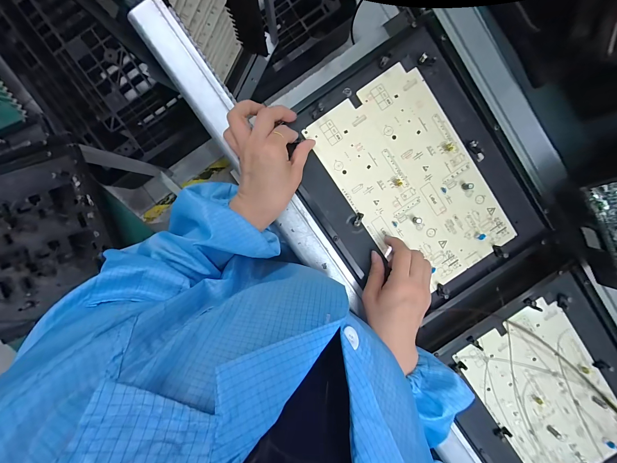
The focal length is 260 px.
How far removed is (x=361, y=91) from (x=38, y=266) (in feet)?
1.989

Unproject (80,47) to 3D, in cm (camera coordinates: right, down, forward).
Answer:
(-72.9, -58.7, 83.6)

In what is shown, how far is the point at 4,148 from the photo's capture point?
1.510ft

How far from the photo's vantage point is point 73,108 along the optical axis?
33.76 inches

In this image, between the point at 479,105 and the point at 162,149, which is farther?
the point at 162,149

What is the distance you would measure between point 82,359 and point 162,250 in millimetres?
176

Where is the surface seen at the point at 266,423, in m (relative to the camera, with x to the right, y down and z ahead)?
(-0.027, 0.121, 0.166)

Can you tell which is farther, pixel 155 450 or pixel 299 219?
pixel 299 219

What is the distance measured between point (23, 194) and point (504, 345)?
80.4 centimetres

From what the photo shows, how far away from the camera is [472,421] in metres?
0.395

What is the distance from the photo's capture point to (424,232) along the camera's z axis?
37.0cm

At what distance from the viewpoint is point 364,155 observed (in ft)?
1.171

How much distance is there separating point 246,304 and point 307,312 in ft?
0.191

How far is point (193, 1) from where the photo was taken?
54.9 centimetres

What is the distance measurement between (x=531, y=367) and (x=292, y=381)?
0.415m

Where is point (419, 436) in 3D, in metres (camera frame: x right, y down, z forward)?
(0.099, 0.184, 0.234)

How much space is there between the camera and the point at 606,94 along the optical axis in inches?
12.87

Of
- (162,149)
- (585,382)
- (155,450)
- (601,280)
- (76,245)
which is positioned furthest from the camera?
(162,149)

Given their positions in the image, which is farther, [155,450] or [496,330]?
[496,330]

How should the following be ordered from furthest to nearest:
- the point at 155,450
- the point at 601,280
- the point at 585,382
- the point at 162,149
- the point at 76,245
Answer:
1. the point at 162,149
2. the point at 76,245
3. the point at 585,382
4. the point at 601,280
5. the point at 155,450

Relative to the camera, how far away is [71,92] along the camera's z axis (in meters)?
0.850

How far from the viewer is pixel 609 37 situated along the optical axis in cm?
25.0

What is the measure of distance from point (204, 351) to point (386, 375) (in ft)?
0.548
